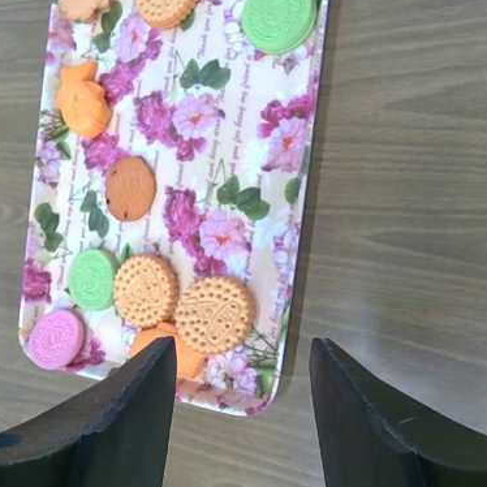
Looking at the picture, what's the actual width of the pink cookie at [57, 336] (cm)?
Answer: 4.4
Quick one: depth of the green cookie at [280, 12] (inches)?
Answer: 11.5
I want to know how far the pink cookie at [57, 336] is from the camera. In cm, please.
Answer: 36.3
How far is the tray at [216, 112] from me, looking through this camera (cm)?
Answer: 31.8
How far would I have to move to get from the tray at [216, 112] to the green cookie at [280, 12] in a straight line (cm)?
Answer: 6.7
